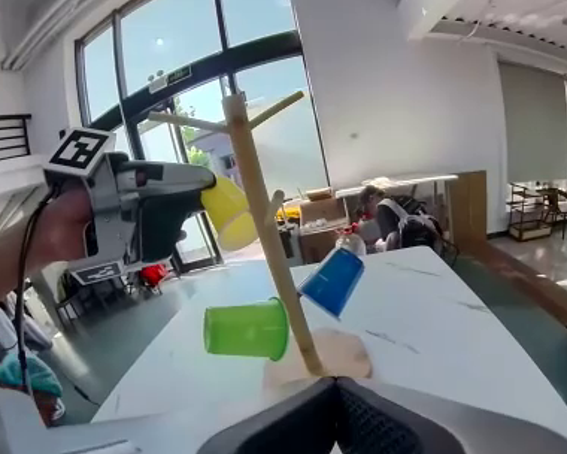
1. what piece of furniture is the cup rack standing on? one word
Table
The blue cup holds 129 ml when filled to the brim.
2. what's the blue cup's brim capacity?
The blue cup holds 129 ml.
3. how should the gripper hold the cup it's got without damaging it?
Use a light grip, since the thin wall could crush easily.
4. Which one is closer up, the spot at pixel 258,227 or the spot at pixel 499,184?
The spot at pixel 258,227.
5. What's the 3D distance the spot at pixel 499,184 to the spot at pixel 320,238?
Approximately 2.56m.
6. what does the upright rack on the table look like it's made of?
It looks like it's made of wood.
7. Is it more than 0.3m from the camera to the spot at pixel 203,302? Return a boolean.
True
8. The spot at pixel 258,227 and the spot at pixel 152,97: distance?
Approximately 3.68m.
